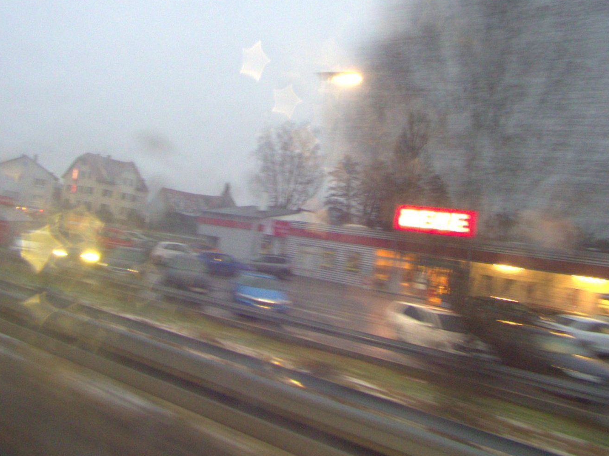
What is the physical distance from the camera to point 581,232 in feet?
17.2

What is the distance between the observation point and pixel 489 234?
17.4 ft

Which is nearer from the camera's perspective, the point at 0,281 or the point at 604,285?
the point at 604,285

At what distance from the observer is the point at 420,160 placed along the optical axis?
4.74 m

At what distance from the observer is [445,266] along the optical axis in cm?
530

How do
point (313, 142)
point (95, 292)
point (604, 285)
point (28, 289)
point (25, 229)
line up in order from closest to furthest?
1. point (604, 285)
2. point (313, 142)
3. point (28, 289)
4. point (95, 292)
5. point (25, 229)

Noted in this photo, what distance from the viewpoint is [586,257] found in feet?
15.6

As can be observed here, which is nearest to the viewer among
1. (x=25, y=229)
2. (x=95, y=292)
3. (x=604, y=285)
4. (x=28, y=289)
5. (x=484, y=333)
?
(x=604, y=285)

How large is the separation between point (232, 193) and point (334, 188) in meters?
64.9

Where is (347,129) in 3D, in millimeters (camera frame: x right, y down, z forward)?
(539, -1213, 5889)

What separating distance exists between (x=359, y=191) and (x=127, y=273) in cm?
1581

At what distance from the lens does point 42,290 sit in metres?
16.3

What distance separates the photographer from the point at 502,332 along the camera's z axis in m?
5.23

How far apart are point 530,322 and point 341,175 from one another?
8.63ft

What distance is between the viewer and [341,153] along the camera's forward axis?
6.01 metres

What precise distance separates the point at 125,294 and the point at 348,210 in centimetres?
1377

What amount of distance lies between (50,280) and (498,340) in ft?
60.0

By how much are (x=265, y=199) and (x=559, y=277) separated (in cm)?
4690

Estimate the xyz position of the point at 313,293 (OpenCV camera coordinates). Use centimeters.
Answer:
(26, 201, 1477)

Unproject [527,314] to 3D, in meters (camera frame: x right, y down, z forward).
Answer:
(2.37, 0.89, 5.12)

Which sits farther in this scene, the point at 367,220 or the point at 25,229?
the point at 25,229

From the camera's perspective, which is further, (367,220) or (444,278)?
(367,220)

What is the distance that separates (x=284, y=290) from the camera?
17.6 m
